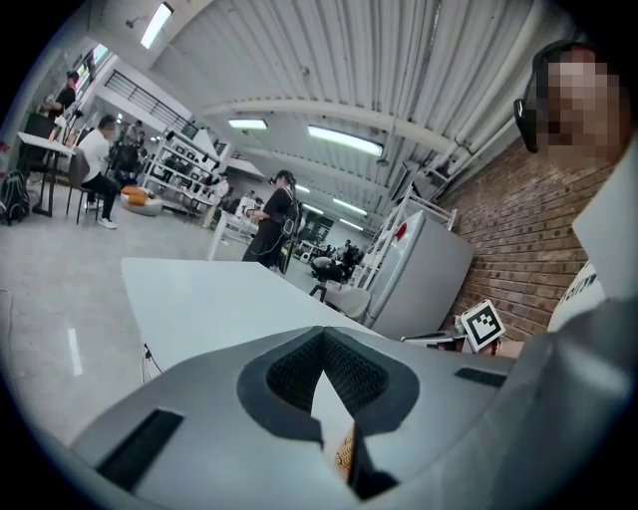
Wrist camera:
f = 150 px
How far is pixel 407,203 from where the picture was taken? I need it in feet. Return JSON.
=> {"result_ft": 5.1}
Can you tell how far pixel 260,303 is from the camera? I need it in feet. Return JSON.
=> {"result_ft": 1.4}
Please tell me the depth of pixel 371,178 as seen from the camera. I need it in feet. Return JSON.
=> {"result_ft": 11.0}
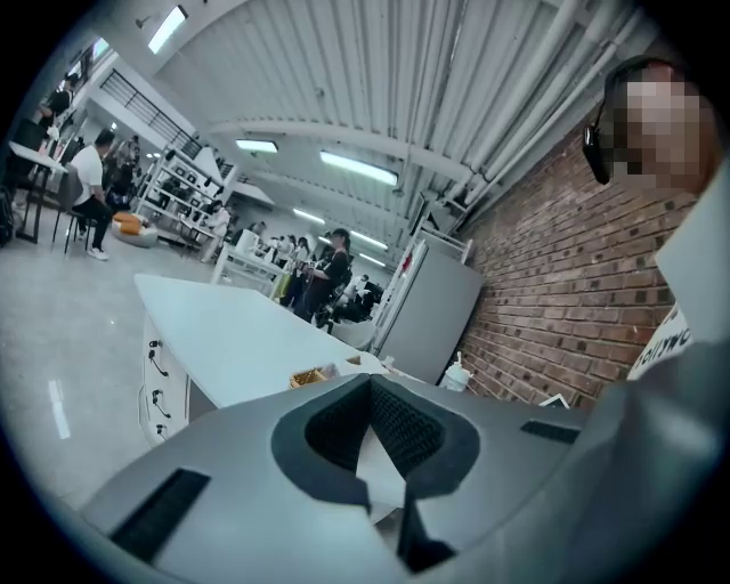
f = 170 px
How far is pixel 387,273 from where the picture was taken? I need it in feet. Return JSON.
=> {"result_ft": 14.9}
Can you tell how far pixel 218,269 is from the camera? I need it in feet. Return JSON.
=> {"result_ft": 5.0}
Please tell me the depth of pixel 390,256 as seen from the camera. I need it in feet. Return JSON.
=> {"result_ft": 14.4}
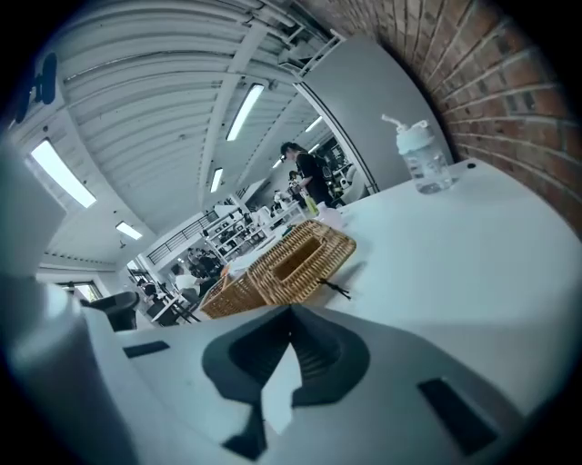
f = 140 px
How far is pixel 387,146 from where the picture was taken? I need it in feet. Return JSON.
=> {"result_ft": 1.9}
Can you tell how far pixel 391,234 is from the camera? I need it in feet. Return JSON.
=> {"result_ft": 0.7}
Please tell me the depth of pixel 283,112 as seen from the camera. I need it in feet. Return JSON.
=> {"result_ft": 9.5}
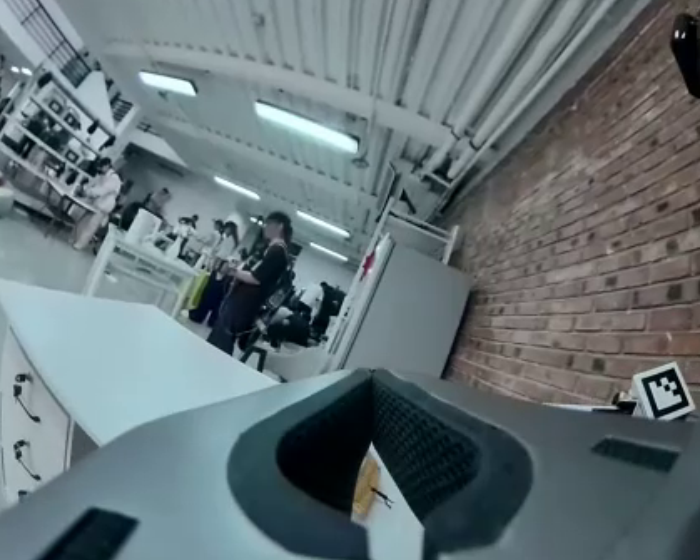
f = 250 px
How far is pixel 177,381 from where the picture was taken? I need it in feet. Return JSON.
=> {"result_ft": 1.7}
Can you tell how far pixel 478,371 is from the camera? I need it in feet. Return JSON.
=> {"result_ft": 3.5}
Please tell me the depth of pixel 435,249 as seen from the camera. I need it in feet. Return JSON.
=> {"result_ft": 6.7}
